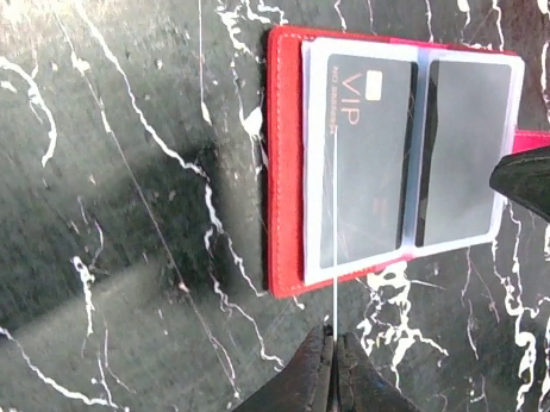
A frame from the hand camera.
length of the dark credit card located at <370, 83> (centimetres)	8.3
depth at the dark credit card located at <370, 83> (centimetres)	20.6
